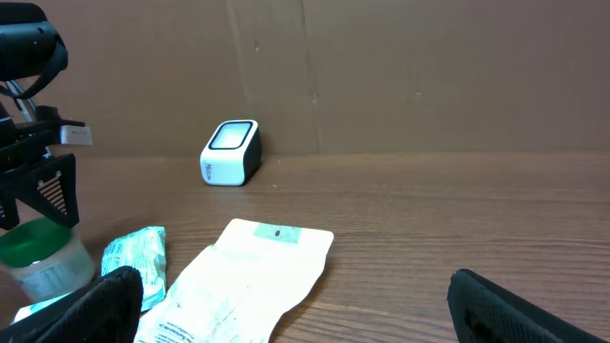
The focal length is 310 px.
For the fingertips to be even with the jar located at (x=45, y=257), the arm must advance 19 cm.
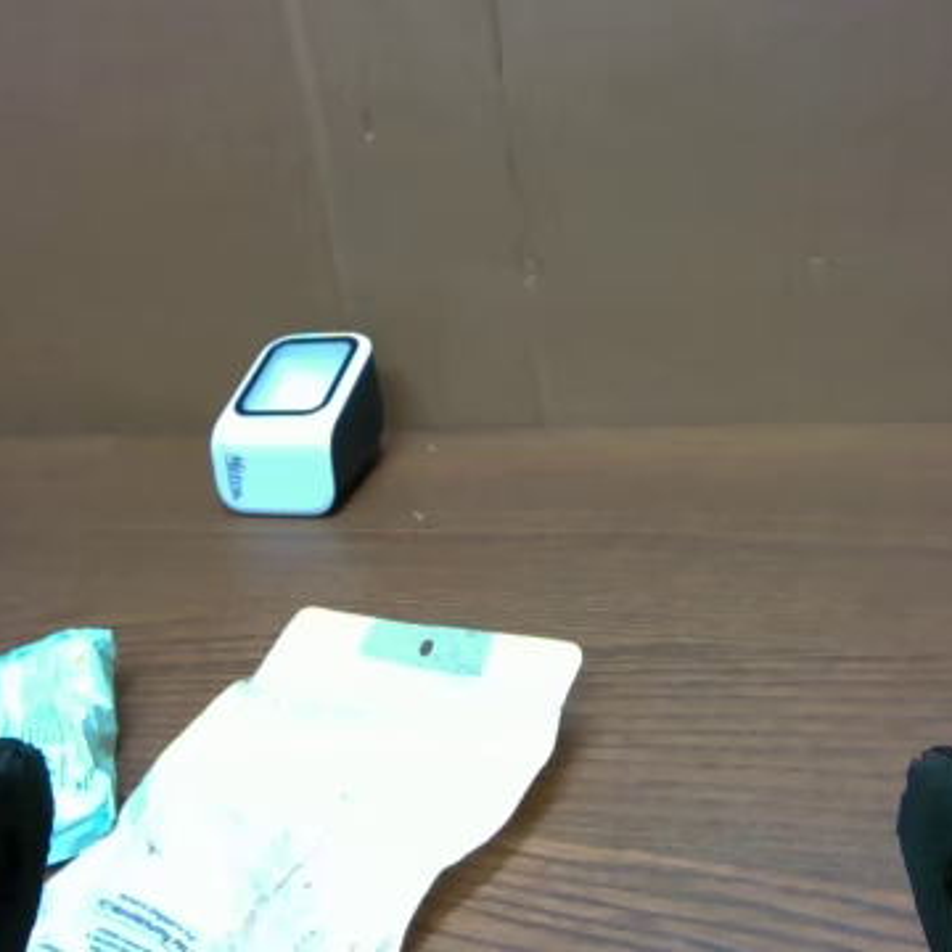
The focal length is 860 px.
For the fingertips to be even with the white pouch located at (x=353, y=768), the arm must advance 18 cm.
